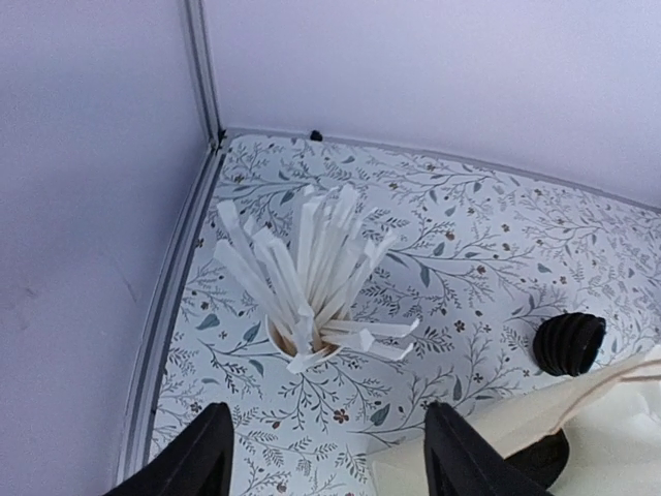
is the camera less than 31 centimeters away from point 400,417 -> no
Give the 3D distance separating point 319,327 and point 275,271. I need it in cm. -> 9.7 centimeters
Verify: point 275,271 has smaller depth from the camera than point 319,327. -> yes
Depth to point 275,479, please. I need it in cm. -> 35.0 centimeters
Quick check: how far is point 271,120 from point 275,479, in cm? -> 58.4 centimeters
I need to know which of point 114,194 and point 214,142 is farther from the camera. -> point 214,142
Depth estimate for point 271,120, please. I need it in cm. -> 62.9 centimeters
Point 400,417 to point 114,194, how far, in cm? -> 44.3 centimeters
